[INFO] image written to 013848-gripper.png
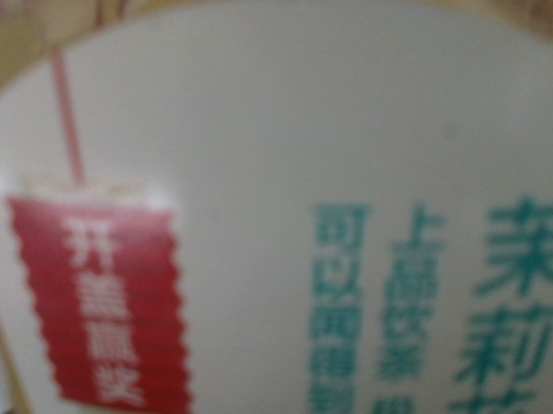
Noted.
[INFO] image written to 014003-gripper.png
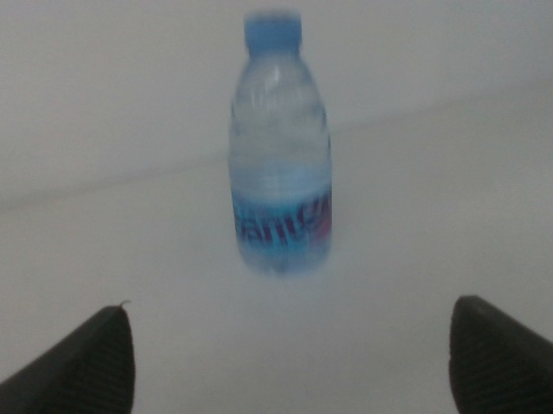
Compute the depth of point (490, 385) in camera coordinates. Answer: ~3.9 inches
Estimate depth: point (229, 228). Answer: ~15.5 inches
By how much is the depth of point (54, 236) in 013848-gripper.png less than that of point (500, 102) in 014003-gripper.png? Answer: 16.9 inches
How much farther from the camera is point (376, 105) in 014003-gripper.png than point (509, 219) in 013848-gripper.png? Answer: 15.7 inches
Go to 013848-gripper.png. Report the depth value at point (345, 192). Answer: ~6.2 inches
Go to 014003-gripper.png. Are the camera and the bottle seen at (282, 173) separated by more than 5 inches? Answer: Yes
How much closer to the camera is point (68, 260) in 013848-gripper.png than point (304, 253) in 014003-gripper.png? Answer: 6.9 inches
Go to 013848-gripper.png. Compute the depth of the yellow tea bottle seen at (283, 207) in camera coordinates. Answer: ~4.6 inches
